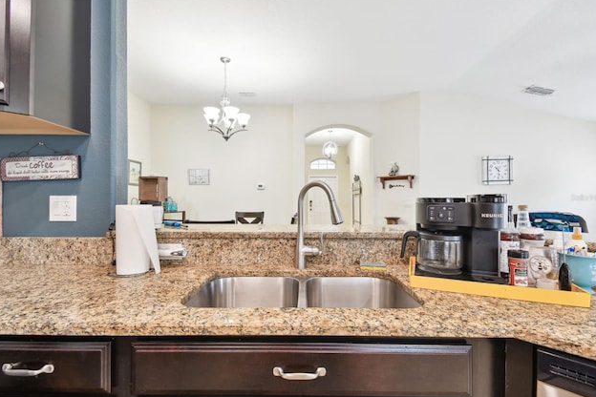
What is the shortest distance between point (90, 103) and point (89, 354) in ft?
3.41

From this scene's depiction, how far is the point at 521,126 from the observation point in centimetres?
464

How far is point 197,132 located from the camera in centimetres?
526

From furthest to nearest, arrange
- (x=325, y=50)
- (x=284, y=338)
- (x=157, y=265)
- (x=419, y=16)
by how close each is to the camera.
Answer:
1. (x=325, y=50)
2. (x=419, y=16)
3. (x=157, y=265)
4. (x=284, y=338)

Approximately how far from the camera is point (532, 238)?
99 cm

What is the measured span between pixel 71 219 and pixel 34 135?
0.40m

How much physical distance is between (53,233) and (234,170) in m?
4.06

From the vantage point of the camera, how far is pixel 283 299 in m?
1.14

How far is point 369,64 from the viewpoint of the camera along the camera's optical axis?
363 cm

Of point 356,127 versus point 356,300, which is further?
point 356,127

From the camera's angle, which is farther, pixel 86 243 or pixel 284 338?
pixel 86 243

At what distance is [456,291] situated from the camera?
906mm

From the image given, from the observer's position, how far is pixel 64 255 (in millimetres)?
1231

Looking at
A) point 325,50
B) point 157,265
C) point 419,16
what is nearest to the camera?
point 157,265

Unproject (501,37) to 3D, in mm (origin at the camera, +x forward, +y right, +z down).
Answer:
(2981, 2174, -1715)

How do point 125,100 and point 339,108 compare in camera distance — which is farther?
point 339,108

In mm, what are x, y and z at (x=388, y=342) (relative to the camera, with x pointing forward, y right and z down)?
(681, 219, 348)

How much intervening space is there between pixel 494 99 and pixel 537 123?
2.85ft

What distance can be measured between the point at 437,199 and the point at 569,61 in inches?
153

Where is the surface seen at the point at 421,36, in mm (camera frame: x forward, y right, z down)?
(2994, 1324, -1731)

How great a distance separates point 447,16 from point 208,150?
4.11 meters

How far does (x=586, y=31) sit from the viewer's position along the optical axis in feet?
9.18

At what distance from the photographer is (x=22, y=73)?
3.16 ft
